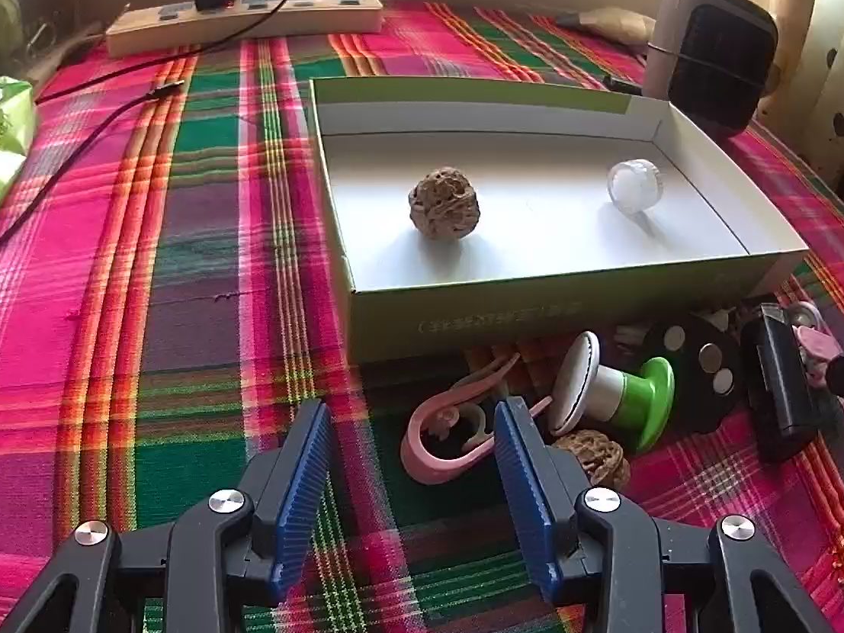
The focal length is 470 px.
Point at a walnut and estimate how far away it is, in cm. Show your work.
Pixel: (444, 201)
Edge pixels: (425, 176), (462, 238)
Size in the image = √((462 - 425)² + (238 - 176)²) = 72 px
Physical size ≈ 2.9 cm
Depth = focal length × physical size / size in the image = 470 × 2.9 / 72 = 18.9 cm
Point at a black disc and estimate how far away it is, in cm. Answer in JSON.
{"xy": [701, 367], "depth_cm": 14.2}
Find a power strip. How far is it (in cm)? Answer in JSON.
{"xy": [245, 15], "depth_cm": 33.6}
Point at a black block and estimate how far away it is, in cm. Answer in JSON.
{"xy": [781, 383], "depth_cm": 13.8}
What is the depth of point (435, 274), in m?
0.184
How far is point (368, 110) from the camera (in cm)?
23.6
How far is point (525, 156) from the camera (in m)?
0.253
